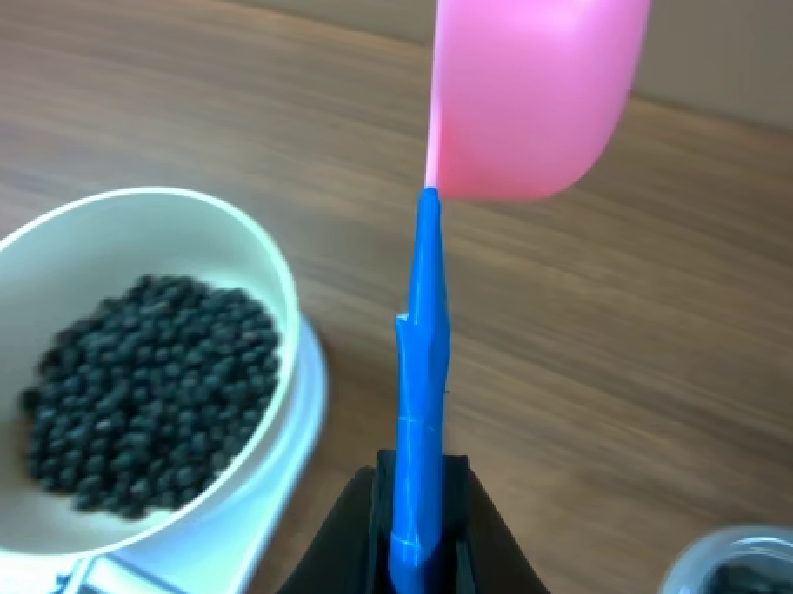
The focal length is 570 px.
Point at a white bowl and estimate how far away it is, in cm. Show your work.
Position in the image: (124, 235)
Edge pixels: (30, 224), (163, 528)
Size in pixels = √((163 - 30)² + (528 - 224)²) = 332 px
Actual size ≈ 16.1 cm
Distance = focal length · actual size / size in pixels = 570 · 16.1 / 332 = 27.6 cm
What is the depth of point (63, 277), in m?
0.298
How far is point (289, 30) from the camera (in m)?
0.482
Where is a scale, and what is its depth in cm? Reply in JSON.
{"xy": [190, 565], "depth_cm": 26.8}
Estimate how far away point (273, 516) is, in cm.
28.2
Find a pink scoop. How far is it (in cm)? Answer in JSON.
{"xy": [538, 35], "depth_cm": 8.5}
